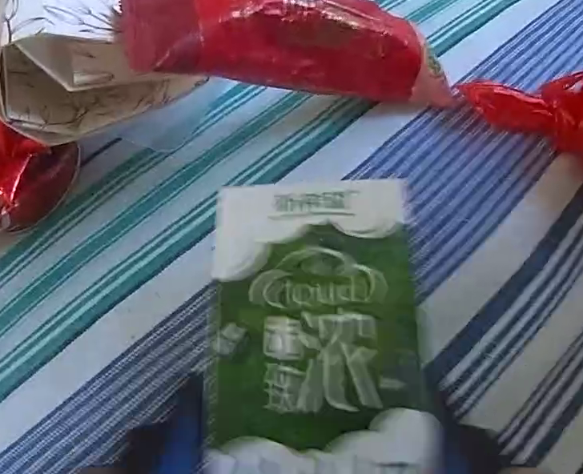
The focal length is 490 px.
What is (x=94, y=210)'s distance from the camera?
17.9 centimetres

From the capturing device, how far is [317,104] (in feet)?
0.64

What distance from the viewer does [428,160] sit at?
17.8 cm

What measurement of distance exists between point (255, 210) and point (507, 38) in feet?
0.56

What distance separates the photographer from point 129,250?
170 millimetres

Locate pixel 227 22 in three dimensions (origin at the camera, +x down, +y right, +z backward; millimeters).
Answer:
(-63, -19, -133)

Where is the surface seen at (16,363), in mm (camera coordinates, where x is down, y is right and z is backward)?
(44, -98, -151)

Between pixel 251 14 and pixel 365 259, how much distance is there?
0.08 meters

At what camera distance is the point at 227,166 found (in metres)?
0.18

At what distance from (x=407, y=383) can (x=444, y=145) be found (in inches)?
4.27

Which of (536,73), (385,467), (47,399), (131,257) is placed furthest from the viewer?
(536,73)

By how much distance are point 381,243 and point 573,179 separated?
0.10m

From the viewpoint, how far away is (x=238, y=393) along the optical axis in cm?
10.6

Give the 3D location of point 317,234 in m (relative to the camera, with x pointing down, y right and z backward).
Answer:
(-0.001, 0.007, -0.125)

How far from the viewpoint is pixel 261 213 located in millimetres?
130

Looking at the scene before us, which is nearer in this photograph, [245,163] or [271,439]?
[271,439]

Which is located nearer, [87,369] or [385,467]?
[385,467]

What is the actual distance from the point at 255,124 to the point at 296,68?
45 mm

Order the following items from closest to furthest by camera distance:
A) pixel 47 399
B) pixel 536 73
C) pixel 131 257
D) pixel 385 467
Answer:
1. pixel 385 467
2. pixel 47 399
3. pixel 131 257
4. pixel 536 73

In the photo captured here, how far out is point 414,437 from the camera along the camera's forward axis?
0.10 meters

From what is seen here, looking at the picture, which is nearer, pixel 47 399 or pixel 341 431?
pixel 341 431

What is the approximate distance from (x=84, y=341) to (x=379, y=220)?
105 millimetres

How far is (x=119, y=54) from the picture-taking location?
129 millimetres
